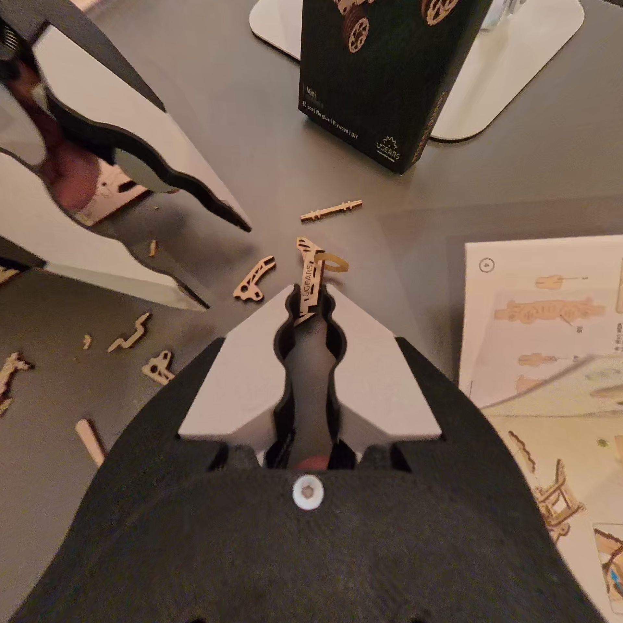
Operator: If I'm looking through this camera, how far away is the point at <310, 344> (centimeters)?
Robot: about 15.4 centimeters
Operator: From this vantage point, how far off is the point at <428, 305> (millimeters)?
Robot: about 154 millimeters
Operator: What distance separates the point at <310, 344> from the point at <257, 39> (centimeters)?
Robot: about 26.6 centimeters
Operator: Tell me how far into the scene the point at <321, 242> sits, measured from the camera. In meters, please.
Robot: about 0.171 meters
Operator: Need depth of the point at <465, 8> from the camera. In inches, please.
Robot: about 4.1 inches
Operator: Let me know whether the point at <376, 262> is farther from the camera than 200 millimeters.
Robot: nope
